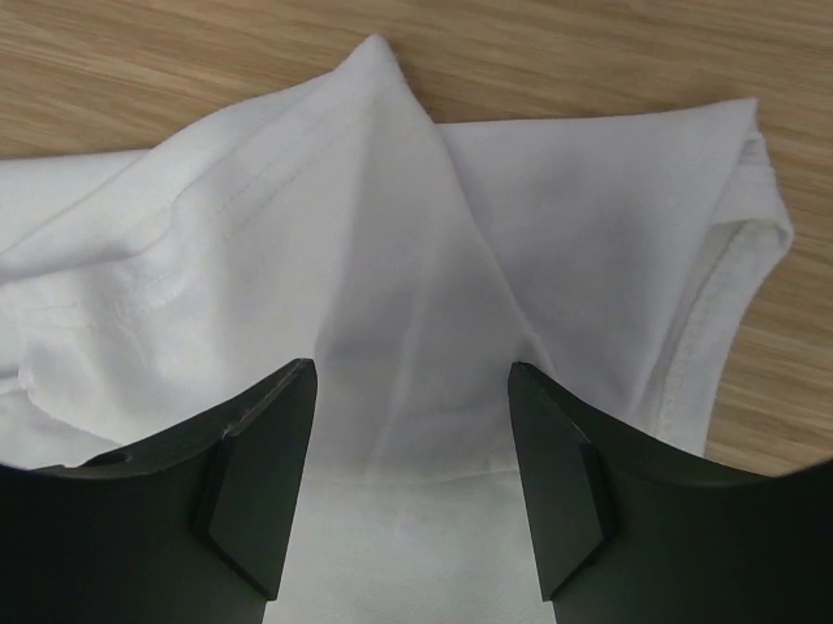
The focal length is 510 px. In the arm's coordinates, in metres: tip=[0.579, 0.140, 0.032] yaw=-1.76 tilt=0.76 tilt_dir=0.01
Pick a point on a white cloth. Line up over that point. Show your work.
White cloth: pixel (374, 241)
Where the gripper would land: (418, 362)
Gap right in the picture: about -0.013 m
Gap up in the picture: about 0.038 m
Picture right, in the arm's axes = (cos(yaw), sin(yaw)) = (cos(-1.76), sin(-1.76)) = (-0.188, -0.982)
Picture up, in the arm's axes = (-sin(yaw), cos(yaw)) = (0.982, -0.188)
Move = gap right * picture right + gap up * picture up = -0.013 * (-0.188, -0.982) + 0.038 * (0.982, -0.188) = (0.040, 0.006) m
Target = tip + move = (0.579, 0.140) + (0.040, 0.006) = (0.619, 0.146) m
Distance to move = sqrt(0.040^2 + 0.006^2) = 0.040 m
Already lined up (within 0.02 m)? 0.040 >= 0.02, so no
